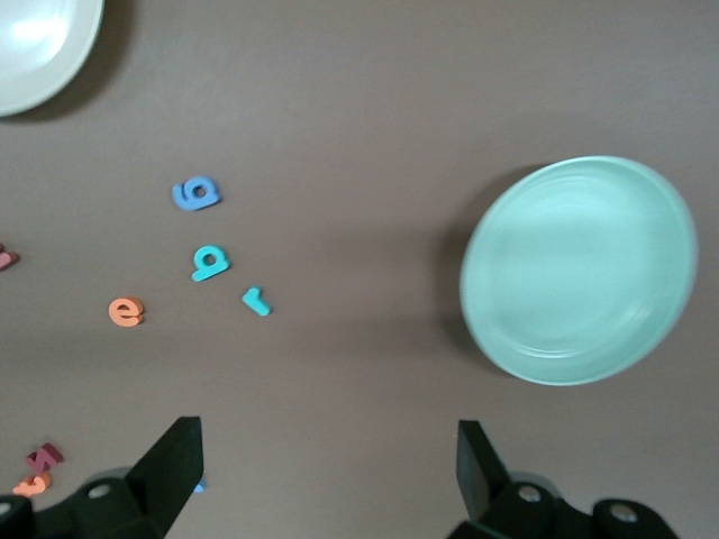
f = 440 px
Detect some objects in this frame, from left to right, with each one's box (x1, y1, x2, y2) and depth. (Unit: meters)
white plate: [0, 0, 103, 116]; 0.317 m
orange letter: [12, 472, 52, 497]; 0.409 m
orange letter: [109, 296, 144, 327]; 0.368 m
blue letter: [172, 176, 220, 211]; 0.353 m
blue letter: [192, 245, 230, 282]; 0.363 m
blue letter: [243, 286, 272, 317]; 0.372 m
mint green plate: [459, 156, 698, 385]; 0.380 m

